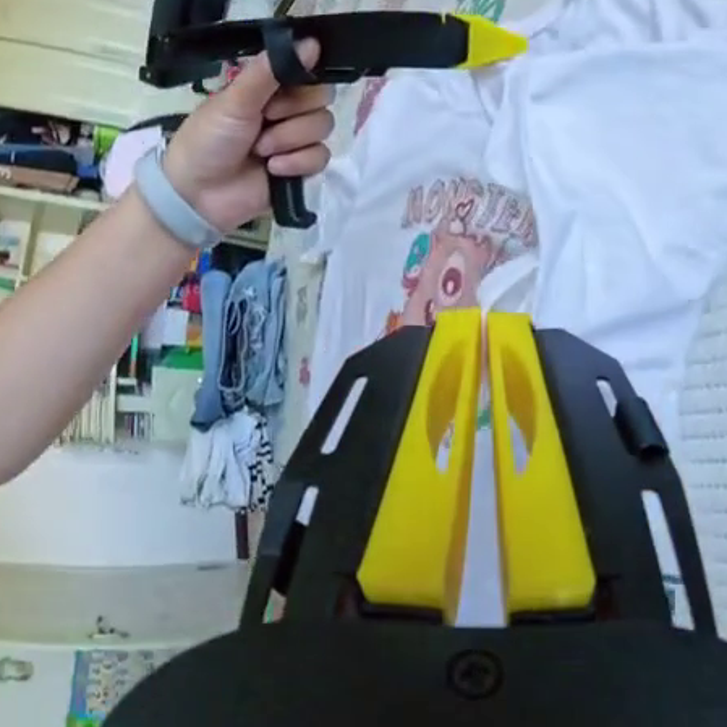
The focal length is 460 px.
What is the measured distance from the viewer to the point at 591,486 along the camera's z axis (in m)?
0.067

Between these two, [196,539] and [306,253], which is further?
[196,539]

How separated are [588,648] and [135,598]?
2.908 m

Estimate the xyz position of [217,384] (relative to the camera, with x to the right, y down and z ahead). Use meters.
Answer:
(-0.234, 0.035, 0.728)

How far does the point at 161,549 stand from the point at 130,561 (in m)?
0.218

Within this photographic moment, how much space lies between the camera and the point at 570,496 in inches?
2.64

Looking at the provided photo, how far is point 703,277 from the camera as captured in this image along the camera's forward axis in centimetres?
17.4

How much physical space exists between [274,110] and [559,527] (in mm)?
232

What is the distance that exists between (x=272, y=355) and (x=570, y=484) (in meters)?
0.730

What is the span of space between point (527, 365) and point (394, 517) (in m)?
0.045

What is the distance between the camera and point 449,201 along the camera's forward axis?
1.208 ft

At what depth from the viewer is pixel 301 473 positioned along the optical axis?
0.082m

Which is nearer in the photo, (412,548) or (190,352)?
(412,548)

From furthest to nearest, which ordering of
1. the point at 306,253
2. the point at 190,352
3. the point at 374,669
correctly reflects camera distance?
the point at 190,352 > the point at 306,253 > the point at 374,669

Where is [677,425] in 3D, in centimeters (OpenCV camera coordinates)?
(15.1, 3.3, 18.6)

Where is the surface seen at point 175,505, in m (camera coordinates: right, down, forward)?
(-1.178, 0.866, 2.693)

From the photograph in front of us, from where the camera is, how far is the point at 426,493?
0.074 meters

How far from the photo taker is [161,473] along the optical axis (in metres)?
2.629

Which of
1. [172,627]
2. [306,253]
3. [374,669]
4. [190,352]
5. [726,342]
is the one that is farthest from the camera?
[190,352]

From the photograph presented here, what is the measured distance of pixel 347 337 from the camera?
1.760ft

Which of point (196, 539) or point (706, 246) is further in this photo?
point (196, 539)

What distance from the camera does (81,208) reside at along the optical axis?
1.997m

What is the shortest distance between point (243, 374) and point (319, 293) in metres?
0.206
